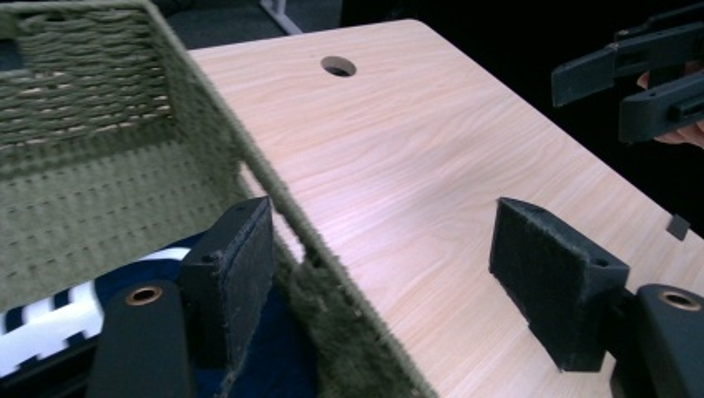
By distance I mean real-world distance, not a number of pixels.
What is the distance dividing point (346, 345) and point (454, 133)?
1.124ft

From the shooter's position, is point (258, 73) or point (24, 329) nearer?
point (24, 329)

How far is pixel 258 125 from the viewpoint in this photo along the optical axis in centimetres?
38.4

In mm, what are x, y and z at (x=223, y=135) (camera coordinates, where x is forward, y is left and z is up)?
(233, 83, 42)

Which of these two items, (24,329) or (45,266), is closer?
(24,329)

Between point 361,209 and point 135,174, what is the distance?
0.201 m

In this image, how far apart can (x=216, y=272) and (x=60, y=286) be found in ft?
0.807

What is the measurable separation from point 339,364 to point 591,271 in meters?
0.178

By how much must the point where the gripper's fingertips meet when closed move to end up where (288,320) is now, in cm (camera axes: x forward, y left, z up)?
(12.4, 5.2, -7.3)

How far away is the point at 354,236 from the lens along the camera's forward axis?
0.327 meters

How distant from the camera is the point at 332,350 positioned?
215 millimetres

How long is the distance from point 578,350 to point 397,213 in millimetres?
286

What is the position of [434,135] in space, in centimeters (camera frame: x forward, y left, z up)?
(45.0, -10.2, 8.0)

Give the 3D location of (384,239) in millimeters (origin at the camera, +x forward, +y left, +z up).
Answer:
(333, -30, -37)

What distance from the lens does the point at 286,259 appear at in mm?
226

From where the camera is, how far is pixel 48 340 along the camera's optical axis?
173mm

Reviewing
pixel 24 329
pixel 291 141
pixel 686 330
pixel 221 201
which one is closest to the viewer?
pixel 686 330

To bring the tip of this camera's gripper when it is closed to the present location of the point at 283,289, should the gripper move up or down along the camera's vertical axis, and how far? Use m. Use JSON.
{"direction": "down", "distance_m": 0.054}

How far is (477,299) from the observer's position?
319 millimetres

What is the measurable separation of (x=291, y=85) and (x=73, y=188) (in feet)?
0.825

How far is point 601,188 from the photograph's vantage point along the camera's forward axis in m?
0.471

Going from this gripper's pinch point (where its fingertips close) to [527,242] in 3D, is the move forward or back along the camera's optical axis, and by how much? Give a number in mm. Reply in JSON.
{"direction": "back", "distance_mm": 26}

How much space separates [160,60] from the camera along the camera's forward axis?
0.303 m

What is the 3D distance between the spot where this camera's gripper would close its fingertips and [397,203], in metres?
0.253

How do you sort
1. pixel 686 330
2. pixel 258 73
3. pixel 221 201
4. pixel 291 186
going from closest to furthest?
pixel 686 330
pixel 221 201
pixel 291 186
pixel 258 73

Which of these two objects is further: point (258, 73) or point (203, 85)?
point (258, 73)

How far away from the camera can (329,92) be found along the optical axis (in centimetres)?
45.2
